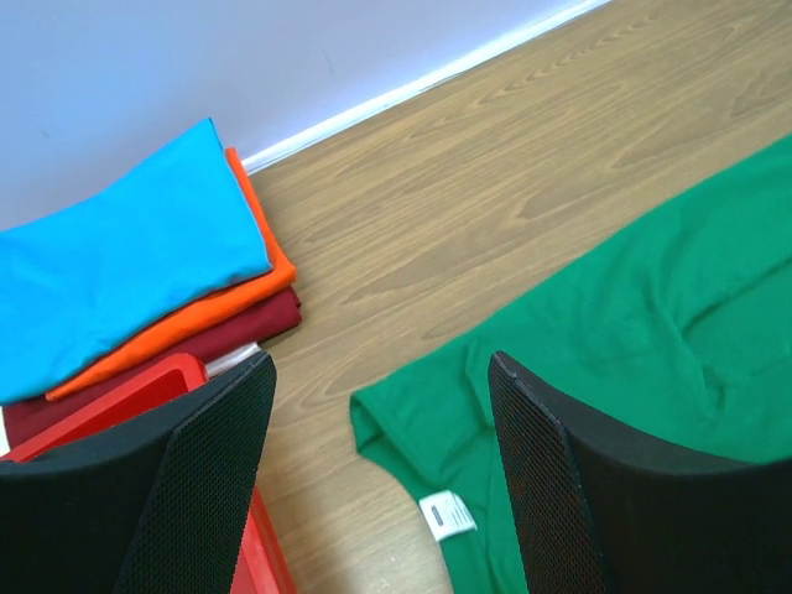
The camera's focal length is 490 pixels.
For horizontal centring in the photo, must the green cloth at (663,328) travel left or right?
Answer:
left
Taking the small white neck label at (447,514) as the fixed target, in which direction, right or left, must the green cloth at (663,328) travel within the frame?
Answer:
left
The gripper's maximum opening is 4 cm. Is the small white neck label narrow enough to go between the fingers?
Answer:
yes
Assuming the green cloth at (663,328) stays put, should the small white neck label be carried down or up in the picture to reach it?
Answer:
up
